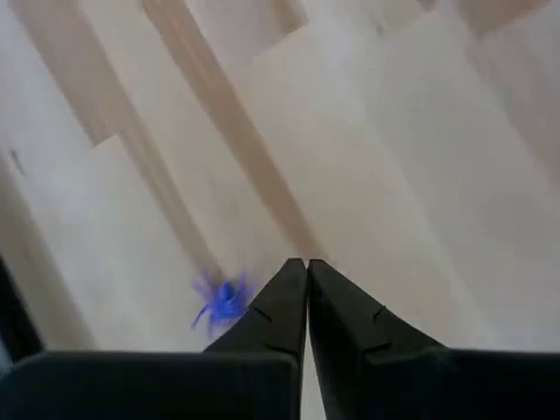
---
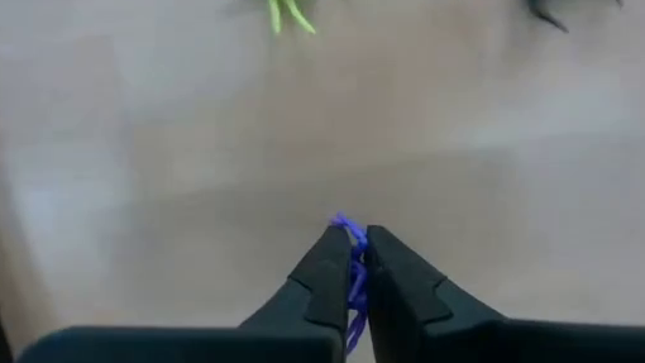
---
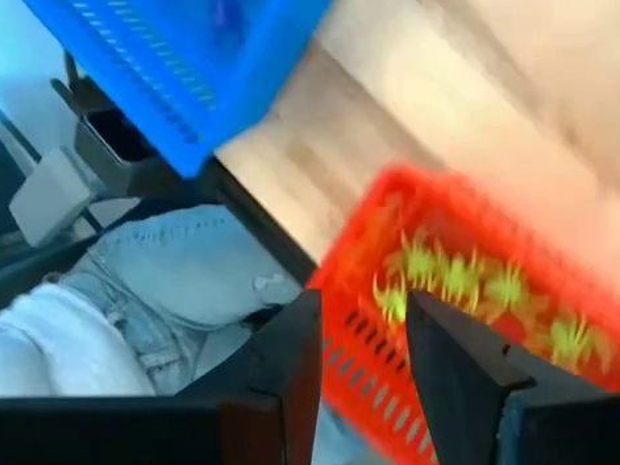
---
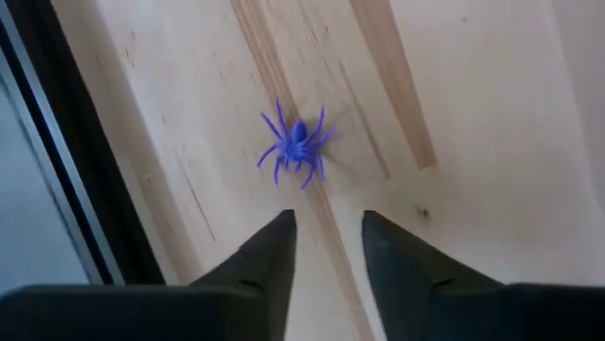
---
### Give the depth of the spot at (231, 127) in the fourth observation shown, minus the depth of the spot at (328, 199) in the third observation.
-10.5 centimetres

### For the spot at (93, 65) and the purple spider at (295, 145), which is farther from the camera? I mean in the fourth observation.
The spot at (93, 65)

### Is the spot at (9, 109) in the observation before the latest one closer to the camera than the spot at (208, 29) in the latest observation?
No

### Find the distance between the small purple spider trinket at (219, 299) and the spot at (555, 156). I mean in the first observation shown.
About 14.6 centimetres

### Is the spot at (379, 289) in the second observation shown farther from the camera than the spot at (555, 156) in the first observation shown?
No

